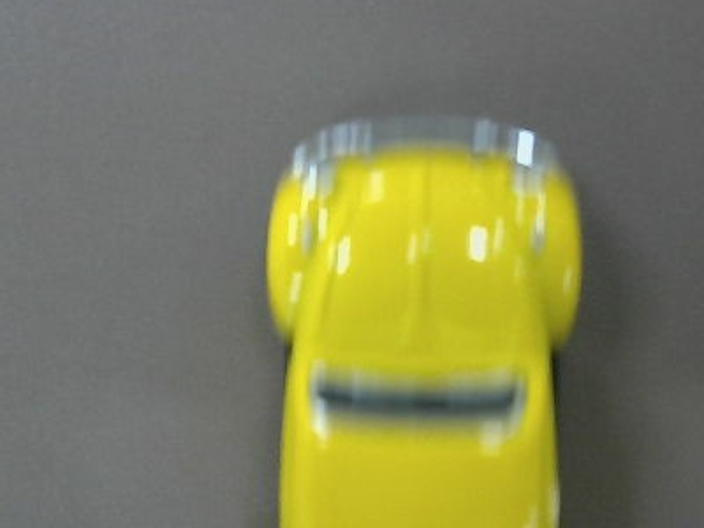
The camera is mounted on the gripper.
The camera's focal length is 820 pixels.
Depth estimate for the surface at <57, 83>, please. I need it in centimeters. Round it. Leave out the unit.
15
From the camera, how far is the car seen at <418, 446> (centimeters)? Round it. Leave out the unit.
11
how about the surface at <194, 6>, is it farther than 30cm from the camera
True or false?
False
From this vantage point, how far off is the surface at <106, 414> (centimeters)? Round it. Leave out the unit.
15
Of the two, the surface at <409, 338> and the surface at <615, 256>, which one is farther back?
surface at <615, 256>
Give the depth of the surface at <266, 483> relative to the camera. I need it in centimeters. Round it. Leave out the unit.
15
